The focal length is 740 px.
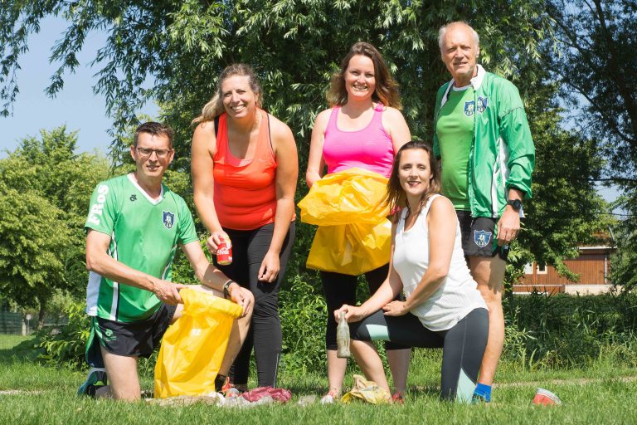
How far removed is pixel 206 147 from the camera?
5195 millimetres

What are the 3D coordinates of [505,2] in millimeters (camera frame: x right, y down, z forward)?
(2822, -3172, 11109)

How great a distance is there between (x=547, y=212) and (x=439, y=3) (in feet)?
21.3

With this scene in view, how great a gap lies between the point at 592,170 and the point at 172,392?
12.2 m

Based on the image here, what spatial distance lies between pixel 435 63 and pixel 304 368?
5.22 m

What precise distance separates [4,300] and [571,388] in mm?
43690

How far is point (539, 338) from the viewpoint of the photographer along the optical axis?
9.81 metres

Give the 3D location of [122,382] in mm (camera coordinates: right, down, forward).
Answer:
(-1349, 1166, 5062)

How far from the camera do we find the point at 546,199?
15.5 metres

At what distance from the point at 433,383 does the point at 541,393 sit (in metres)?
2.39

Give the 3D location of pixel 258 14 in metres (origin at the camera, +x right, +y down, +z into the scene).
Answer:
(-0.86, -2.84, 10.55)

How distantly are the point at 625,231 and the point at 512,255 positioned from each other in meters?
5.11

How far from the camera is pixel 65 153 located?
46969mm

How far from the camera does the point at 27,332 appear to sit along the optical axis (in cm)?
5875

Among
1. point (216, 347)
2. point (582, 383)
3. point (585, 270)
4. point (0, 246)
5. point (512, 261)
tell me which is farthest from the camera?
point (585, 270)

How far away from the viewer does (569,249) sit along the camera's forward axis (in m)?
32.0

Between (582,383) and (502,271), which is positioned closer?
(502,271)

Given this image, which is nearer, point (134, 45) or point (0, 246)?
point (134, 45)

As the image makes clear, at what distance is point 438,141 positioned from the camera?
5.20 metres

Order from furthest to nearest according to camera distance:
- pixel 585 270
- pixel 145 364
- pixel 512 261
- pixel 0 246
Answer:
pixel 585 270, pixel 0 246, pixel 512 261, pixel 145 364

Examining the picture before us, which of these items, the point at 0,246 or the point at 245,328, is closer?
the point at 245,328

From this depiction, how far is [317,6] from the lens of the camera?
10.4 meters

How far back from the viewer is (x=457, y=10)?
1080 cm
